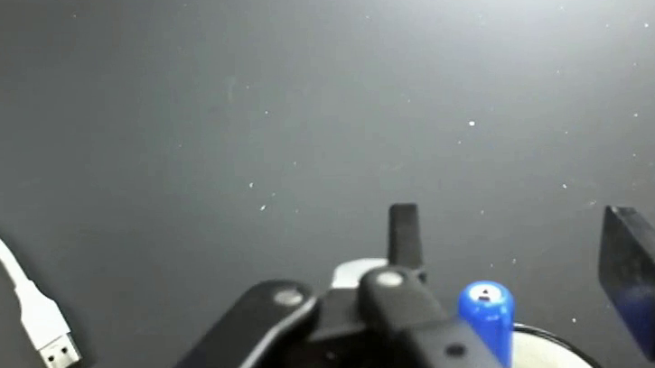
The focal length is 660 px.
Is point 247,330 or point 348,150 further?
point 348,150

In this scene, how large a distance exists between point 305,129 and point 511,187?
0.111 m

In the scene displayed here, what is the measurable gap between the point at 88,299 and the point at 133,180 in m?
0.058

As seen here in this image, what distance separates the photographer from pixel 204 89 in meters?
0.345

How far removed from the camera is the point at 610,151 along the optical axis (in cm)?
35.5

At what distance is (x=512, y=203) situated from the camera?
1.102 feet

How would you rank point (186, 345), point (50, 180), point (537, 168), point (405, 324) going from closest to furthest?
1. point (405, 324)
2. point (186, 345)
3. point (50, 180)
4. point (537, 168)

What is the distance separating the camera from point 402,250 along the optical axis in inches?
5.47

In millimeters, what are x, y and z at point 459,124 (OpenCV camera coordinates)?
(71, -32, 353)

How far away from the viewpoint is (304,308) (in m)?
0.115

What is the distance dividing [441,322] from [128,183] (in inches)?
9.61

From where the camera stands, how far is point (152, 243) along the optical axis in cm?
31.0

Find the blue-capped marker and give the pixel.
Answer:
(488,318)

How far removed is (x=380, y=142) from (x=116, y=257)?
0.138m

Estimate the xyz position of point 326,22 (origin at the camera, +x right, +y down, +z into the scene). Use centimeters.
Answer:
(0.0, -9.1, 37.1)

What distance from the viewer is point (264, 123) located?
1.117 ft

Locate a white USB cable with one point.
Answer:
[39, 313]

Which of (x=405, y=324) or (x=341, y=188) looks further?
(x=341, y=188)

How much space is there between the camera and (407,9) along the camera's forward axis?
38.1cm
